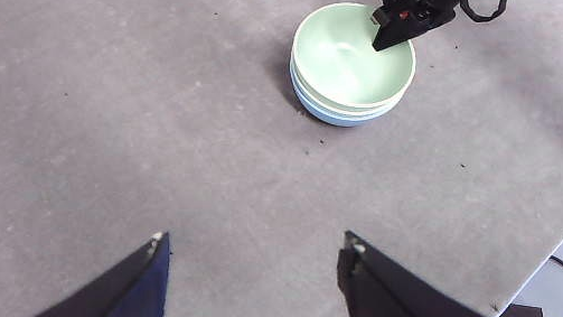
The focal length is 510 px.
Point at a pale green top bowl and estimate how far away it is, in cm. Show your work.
Location: (338, 65)
Edge pixels: (305, 20), (396, 96)
Apparent size = √((396 − 305)² + (96 − 20)²) = 119 px
Physical size ≈ 13.8 cm
Depth = focal length × physical size / apparent size = 510 × 13.8 / 119 = 59.1 cm
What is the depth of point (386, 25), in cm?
56.5
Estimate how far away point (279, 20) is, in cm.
70.1
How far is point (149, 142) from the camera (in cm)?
58.5
